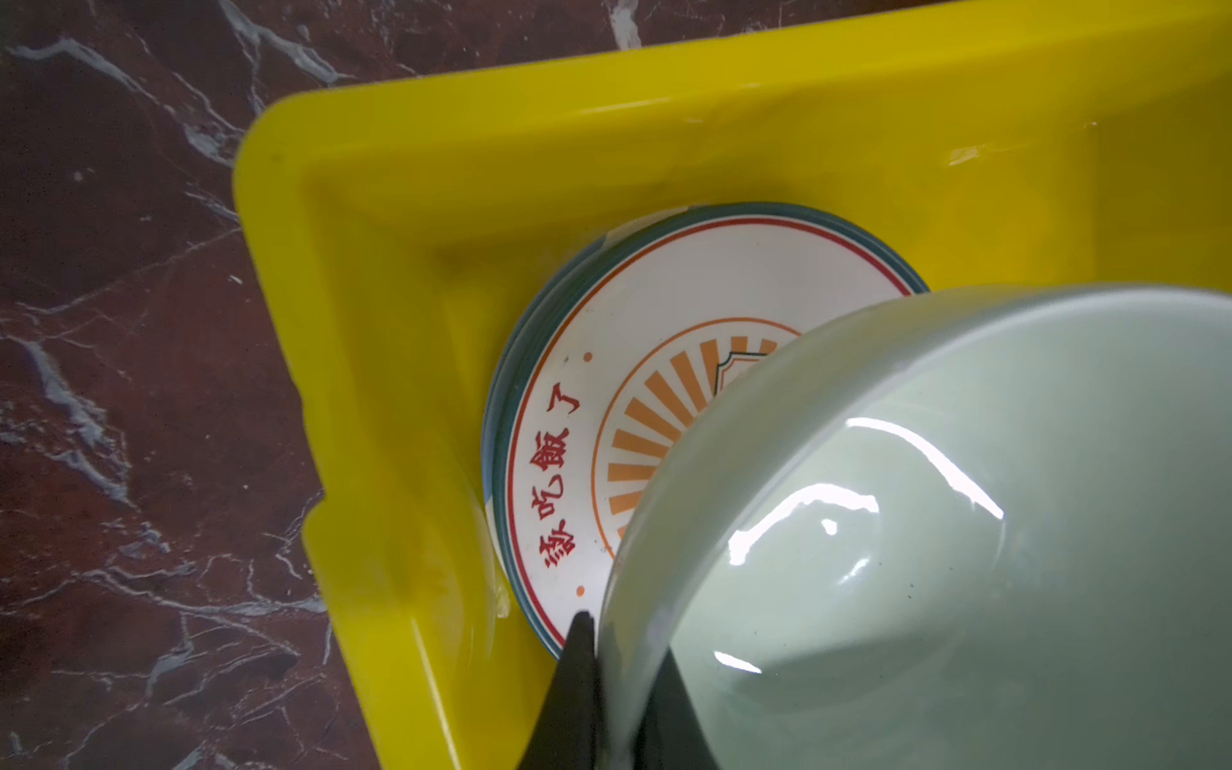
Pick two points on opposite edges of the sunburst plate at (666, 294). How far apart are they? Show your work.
Physical size ~ 16.4 cm
Edge pixels: (491, 530), (815, 210)
Size in pixels = sqrt((815 - 491)**2 + (530 - 210)**2) = 455 px
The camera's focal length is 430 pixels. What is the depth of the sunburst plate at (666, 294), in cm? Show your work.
Depth = focal length * physical size / size in pixels = 430 * 16.4 / 455 = 15.5 cm
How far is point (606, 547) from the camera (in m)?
0.18
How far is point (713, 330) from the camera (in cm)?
17.8
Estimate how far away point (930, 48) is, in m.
0.10
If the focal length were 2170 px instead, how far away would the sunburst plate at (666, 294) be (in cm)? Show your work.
Depth = focal length * physical size / size in pixels = 2170 * 16.4 / 455 = 78.2 cm
